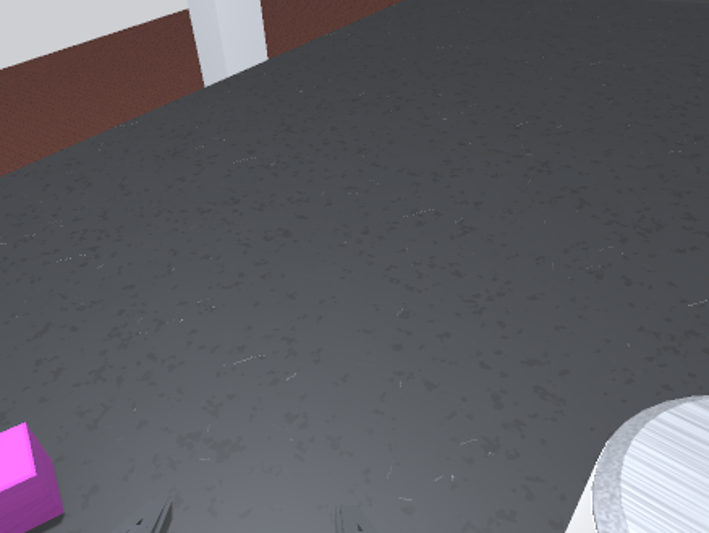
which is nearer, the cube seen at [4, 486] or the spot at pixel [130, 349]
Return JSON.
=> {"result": "cube seen at [4, 486]"}
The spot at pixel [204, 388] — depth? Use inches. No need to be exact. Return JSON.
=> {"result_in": 11}
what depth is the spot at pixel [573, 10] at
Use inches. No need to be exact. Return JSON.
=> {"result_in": 33}
